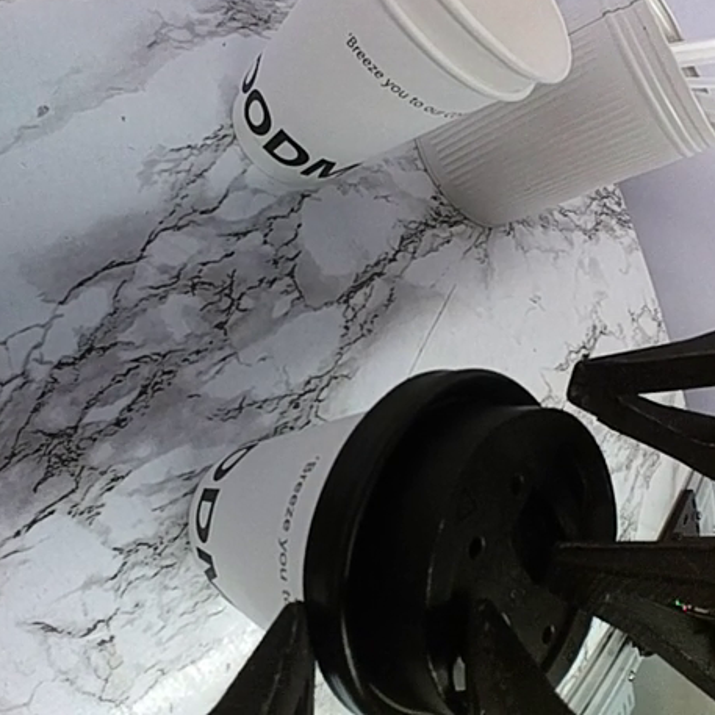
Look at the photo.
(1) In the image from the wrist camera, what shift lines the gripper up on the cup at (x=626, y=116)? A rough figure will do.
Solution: Right by 113 millimeters, up by 98 millimeters.
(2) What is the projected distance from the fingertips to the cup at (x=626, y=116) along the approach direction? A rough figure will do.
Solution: 179 millimeters.
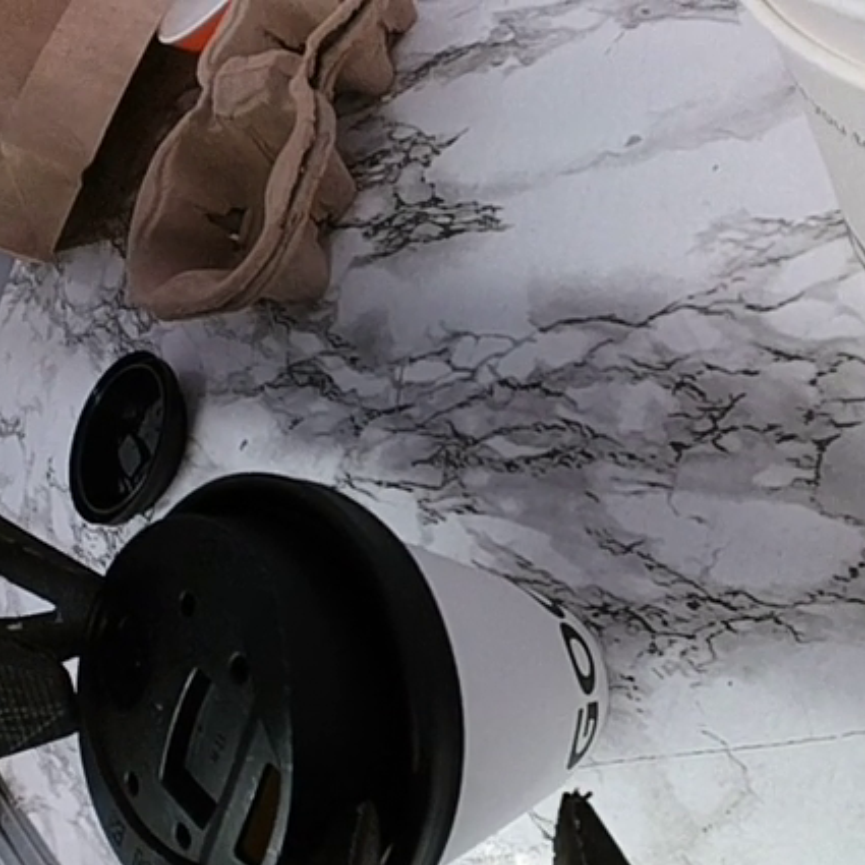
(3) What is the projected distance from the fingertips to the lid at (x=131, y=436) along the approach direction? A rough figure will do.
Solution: 254 millimeters.
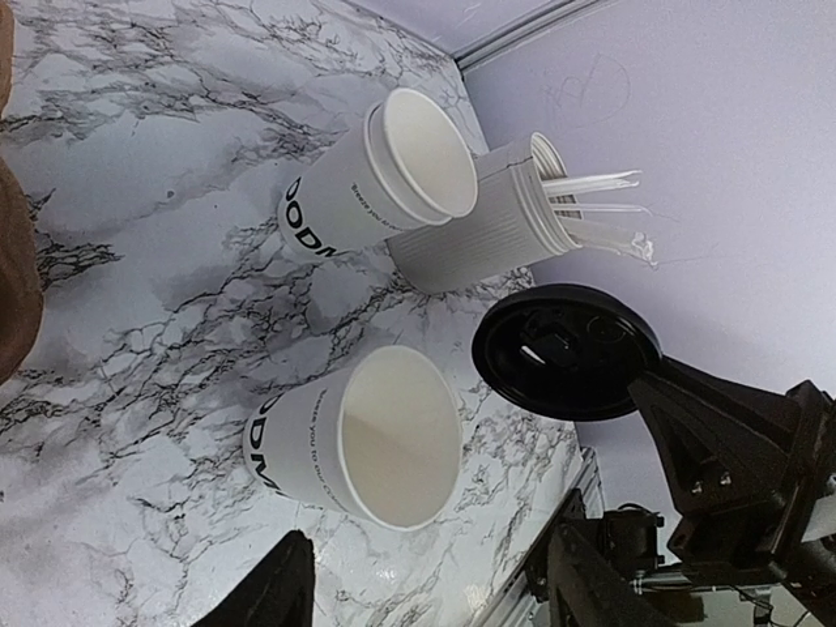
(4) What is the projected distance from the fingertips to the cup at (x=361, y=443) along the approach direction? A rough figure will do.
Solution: 151 millimeters.
